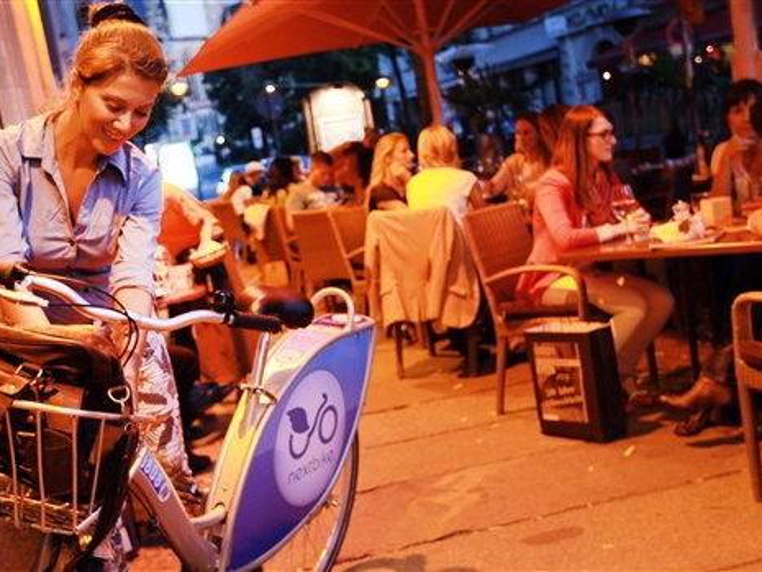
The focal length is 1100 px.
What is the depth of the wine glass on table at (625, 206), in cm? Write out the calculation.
Edge pixels: (625, 184), (625, 220)
Physical size: about 20.5 cm
Size in pixels = 220 - 184 = 36 px
Distance = focal length * physical size / size in pixels = 1100 * 20.5 / 36 = 626.4 cm
